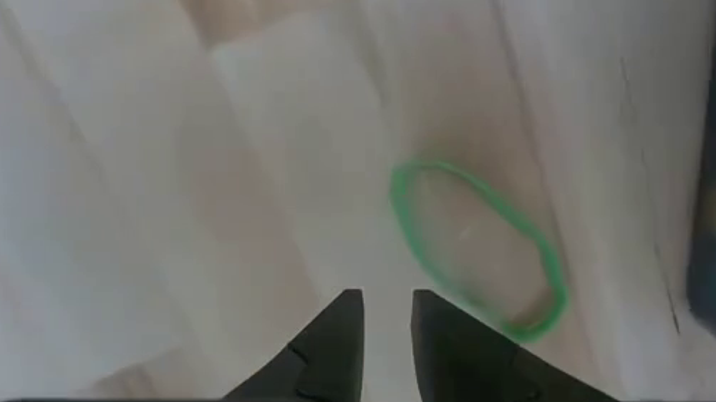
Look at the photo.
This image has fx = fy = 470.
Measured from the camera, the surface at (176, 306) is 14.5 centimetres away.
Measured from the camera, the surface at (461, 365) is 7.2 centimetres away.
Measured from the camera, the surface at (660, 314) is 16.0 centimetres away.
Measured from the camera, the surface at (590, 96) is 14.1 centimetres away.
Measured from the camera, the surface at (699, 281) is 15.7 centimetres away.
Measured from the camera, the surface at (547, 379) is 6.4 centimetres away.
